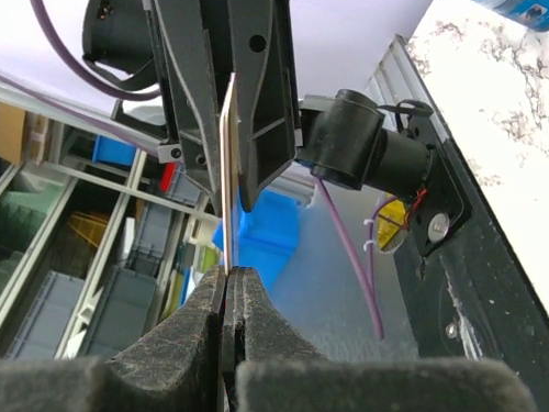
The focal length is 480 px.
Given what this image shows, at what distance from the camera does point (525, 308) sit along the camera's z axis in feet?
1.12

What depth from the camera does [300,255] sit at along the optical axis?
830mm

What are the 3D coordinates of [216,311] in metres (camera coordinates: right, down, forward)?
(-0.012, 0.023, 0.101)

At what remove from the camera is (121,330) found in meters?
2.00

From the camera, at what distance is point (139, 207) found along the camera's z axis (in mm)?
2757

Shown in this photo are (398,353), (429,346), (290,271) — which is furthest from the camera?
(290,271)

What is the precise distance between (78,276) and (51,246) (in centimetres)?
22.6

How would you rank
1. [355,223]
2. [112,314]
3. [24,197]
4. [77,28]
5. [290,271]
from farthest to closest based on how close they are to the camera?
1. [24,197]
2. [112,314]
3. [290,271]
4. [77,28]
5. [355,223]

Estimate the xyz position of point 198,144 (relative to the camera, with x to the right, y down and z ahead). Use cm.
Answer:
(-4.0, -3.2, 25.0)

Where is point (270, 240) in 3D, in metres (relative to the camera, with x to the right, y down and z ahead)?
(-0.008, 0.060, 0.837)

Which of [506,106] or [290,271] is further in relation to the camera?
[290,271]

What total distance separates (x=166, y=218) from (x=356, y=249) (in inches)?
86.25

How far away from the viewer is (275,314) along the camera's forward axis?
0.10m

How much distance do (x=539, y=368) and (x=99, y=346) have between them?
1.89 meters

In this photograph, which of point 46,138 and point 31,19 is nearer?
point 31,19

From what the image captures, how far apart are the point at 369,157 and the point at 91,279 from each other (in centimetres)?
205.2

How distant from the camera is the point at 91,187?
2.71 meters

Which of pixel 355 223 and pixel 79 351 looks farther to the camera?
pixel 79 351

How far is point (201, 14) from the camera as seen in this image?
217 millimetres

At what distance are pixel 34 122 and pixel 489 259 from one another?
2296mm

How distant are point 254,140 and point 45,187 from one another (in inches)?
107.07

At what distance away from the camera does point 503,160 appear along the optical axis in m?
0.41

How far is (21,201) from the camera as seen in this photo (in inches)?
98.94
